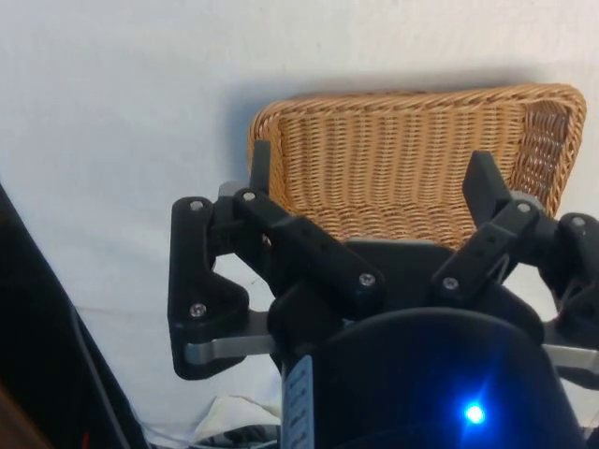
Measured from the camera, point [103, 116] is 535 mm away.
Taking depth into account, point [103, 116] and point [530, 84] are 380 mm apart.
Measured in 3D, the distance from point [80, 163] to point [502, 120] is 415 mm.
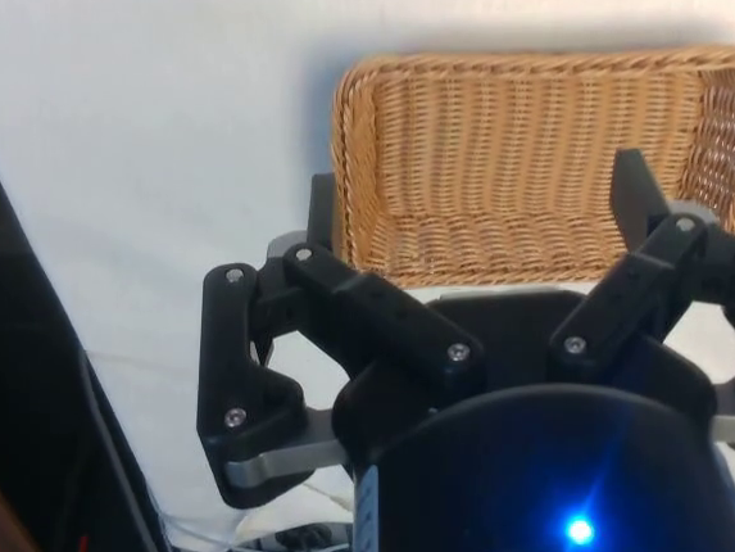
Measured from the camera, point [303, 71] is 548 mm away.
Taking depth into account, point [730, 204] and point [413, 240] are 234 mm apart.
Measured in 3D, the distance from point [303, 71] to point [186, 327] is 288 mm.
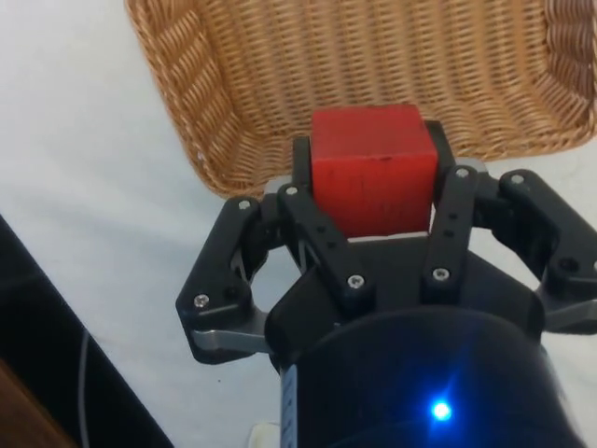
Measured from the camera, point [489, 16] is 400 mm away.
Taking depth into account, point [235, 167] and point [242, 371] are 311 mm apart.
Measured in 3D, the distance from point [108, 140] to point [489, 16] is 331 mm.
